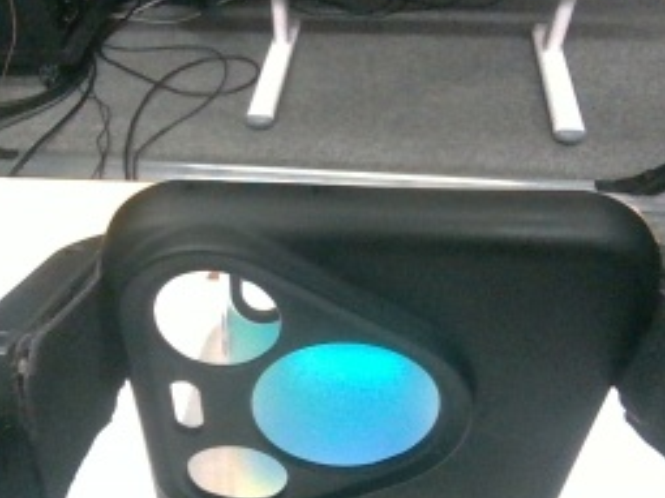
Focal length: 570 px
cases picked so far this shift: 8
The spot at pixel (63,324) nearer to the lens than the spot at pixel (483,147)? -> Yes
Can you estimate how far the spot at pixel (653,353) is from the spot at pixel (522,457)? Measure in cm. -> 2.5
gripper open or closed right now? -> It's closed on the case, with a dark finger against each side.
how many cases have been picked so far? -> 8 cases
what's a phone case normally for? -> protecting a phone
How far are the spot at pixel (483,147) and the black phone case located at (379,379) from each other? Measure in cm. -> 137.2
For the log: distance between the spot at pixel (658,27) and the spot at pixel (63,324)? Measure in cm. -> 203.8
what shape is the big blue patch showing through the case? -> It's an oval.
